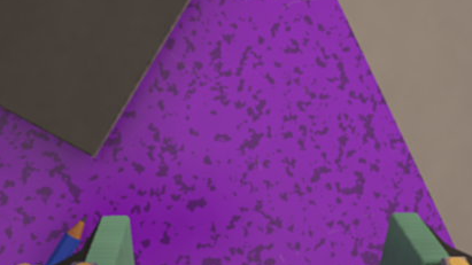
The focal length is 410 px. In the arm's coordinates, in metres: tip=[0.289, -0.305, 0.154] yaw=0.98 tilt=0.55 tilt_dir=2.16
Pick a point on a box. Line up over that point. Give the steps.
Box: at (75, 13)
Spot straight below the gripper: (200, 209)
Offset right in the image: about -0.063 m
Offset up in the image: about 0.095 m
Image right, in the arm's axes = (cos(yaw), sin(yaw)) = (cos(0.98), sin(0.98)) = (0.557, 0.830)
Image up, in the arm's axes = (-sin(yaw), cos(yaw)) = (-0.830, 0.557)
Move = offset right * image right + offset up * image up = -0.063 * (0.557, 0.830) + 0.095 * (-0.830, 0.557) = (-0.114, 0.001) m
New position = tip + move = (0.289, -0.305) + (-0.114, 0.001) = (0.175, -0.304) m
Length of the move = sqrt((-0.114)^2 + 0.001^2) = 0.114 m
Lined up before moving (within 0.02 m)? 0.114 >= 0.02, so no
